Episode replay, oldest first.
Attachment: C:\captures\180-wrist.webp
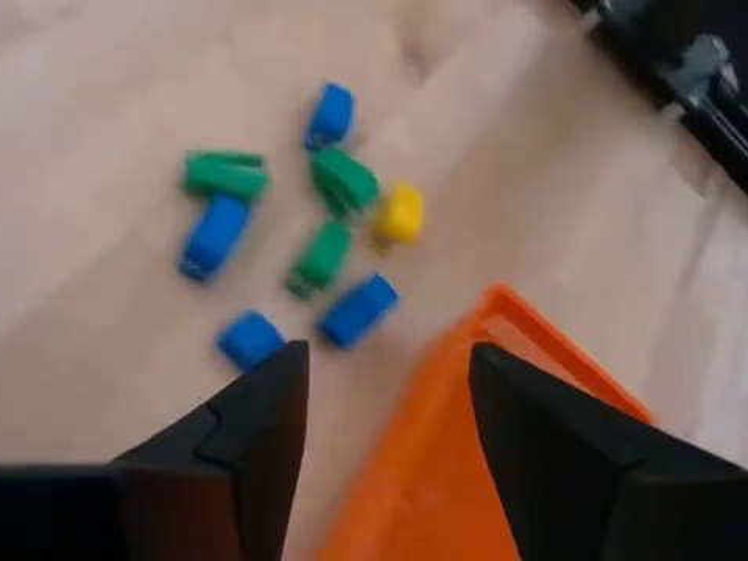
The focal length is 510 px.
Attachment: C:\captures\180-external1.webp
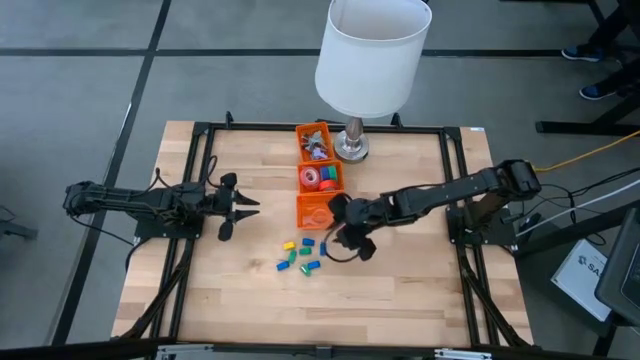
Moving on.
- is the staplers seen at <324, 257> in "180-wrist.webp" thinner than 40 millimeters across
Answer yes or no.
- Yes.
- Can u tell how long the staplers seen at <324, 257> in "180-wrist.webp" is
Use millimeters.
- Around 39 millimeters.
